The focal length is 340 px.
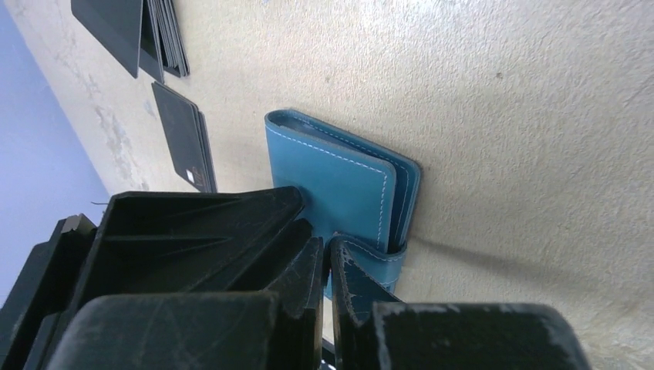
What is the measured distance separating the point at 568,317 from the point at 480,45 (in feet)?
0.332

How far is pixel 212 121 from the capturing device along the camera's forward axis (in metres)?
0.221

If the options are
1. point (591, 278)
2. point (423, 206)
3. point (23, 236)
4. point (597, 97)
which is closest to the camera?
point (597, 97)

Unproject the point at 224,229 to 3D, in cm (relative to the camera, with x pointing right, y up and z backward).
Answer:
(-4.7, -1.7, -14.4)

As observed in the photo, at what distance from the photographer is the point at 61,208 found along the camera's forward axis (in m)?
0.583

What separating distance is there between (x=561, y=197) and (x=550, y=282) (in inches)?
1.37

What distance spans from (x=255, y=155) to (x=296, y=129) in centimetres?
5.8

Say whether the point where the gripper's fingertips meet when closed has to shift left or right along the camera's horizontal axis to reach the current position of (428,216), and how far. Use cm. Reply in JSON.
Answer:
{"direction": "right", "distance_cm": 4.2}

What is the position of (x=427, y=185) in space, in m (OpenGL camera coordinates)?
(0.038, 0.002, -0.134)

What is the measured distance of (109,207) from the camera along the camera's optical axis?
13.1 centimetres

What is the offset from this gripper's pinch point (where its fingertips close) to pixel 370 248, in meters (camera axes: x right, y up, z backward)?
(0.018, 0.000, 0.000)

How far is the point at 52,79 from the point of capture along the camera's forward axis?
0.450 meters

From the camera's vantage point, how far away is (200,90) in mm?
214

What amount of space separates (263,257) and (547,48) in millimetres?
119

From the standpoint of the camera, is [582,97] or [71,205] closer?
[582,97]

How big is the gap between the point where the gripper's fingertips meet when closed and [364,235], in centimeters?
1.7

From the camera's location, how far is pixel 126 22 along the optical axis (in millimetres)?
192

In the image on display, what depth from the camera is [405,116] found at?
126 mm

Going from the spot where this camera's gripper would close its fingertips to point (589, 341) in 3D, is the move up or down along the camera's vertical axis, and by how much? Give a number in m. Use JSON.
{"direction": "down", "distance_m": 0.029}

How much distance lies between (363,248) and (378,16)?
9.2 cm

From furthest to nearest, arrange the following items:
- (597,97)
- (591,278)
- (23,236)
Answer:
(23,236) > (591,278) > (597,97)

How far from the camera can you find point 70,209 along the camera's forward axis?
0.593 metres

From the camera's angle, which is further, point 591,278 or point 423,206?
point 423,206

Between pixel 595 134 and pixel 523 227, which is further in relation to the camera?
pixel 523 227

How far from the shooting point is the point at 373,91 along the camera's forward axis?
130mm

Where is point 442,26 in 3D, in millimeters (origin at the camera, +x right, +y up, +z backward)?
(34, 50, -103)

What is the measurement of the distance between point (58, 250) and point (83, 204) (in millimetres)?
598
